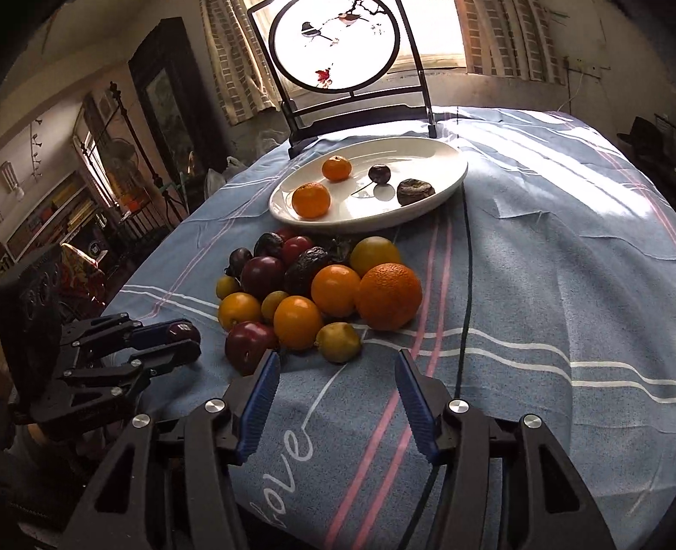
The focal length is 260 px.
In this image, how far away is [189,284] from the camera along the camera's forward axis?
1.015 ft

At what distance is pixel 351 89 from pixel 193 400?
65.2 centimetres

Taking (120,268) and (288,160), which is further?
(120,268)

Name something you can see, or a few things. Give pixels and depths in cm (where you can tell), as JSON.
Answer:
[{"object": "black cable", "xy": [470, 275]}, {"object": "cherry", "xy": [181, 330], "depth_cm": 16.9}, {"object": "small yellow fruit", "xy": [338, 342], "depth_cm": 15.5}]

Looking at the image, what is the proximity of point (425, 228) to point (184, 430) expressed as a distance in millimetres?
245

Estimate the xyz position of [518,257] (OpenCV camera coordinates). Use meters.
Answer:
(0.141, -0.016, 0.172)

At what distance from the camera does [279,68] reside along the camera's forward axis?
48.6 cm

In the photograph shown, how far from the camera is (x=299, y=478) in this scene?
0.104 m

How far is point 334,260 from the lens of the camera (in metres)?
0.213

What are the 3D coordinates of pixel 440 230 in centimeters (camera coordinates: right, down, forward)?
(9.7, -4.3, 23.6)

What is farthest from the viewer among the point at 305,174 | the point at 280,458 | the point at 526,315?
the point at 305,174

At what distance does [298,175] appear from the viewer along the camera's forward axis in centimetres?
39.1

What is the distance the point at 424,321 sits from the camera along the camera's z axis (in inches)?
6.63

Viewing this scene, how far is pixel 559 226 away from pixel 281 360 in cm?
26.6

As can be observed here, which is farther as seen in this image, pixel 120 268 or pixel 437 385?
pixel 120 268

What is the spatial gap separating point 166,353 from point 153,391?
0.065 m

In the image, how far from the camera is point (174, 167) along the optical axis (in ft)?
5.272

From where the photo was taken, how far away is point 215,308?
0.254 m
